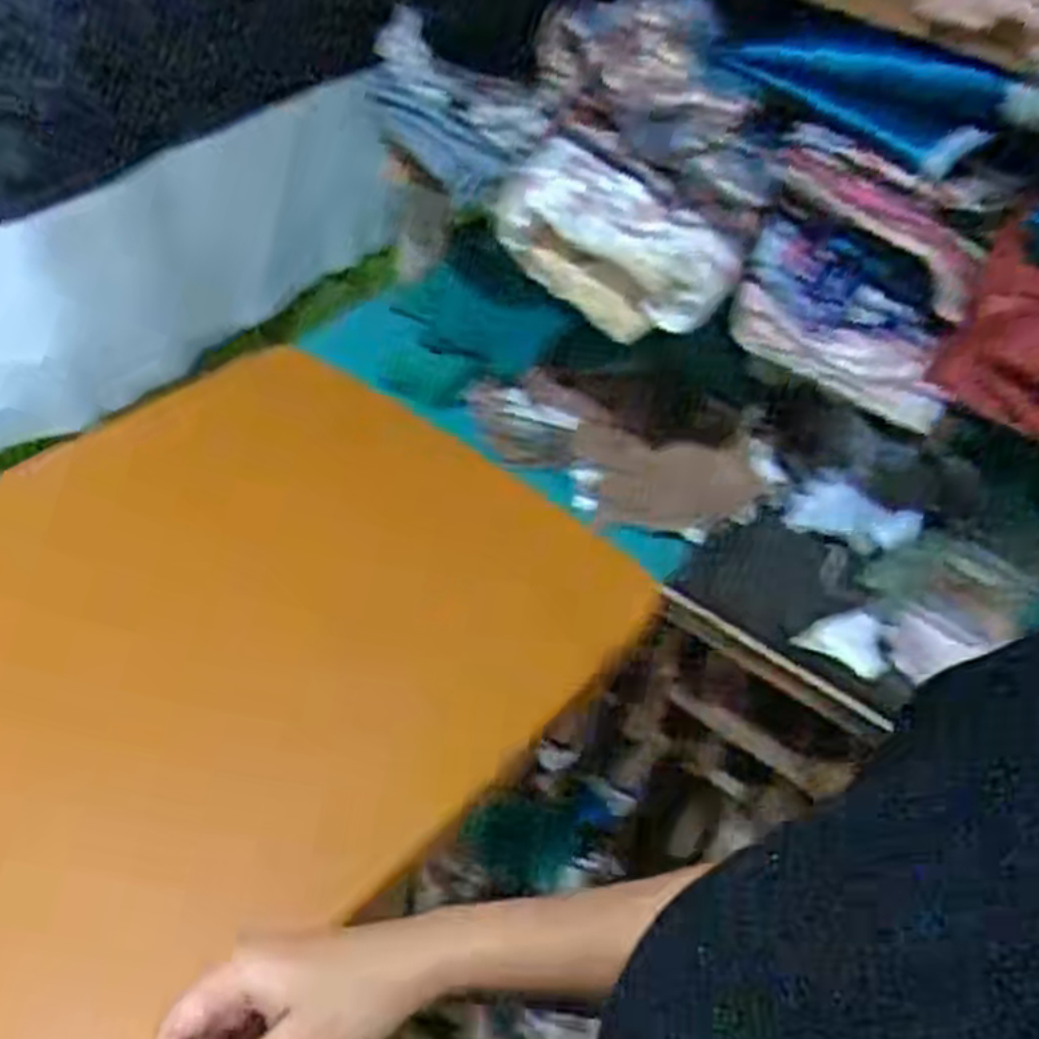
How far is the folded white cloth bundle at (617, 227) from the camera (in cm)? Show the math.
Edge pixels: (513, 173), (708, 318)
Actual span: about 20.6 cm
Apparent span = sqrt((708 - 513)^2 + (318 - 173)^2) = 243 px
Focal length: about 1050 px
Distance = focal length * actual span / apparent span = 1050 * 20.6 / 243 = 89.0 cm
